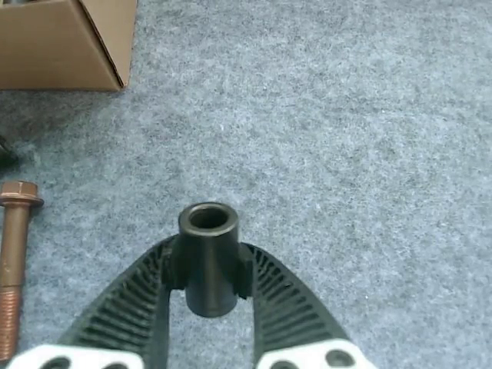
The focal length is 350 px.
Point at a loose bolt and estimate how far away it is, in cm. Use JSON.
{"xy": [14, 261], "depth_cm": 14.7}
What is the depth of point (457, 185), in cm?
17.3
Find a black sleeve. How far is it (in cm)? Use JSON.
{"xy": [208, 254], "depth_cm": 10.4}
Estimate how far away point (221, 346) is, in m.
0.15
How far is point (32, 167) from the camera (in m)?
0.17
